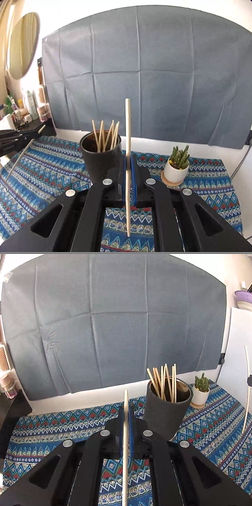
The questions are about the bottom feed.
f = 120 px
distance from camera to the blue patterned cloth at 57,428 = 330 millimetres
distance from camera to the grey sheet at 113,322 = 387 millimetres
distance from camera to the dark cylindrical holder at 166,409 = 225 millimetres
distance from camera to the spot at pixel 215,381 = 767 millimetres
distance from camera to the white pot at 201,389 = 389 millimetres
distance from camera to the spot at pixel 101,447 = 66 millimetres
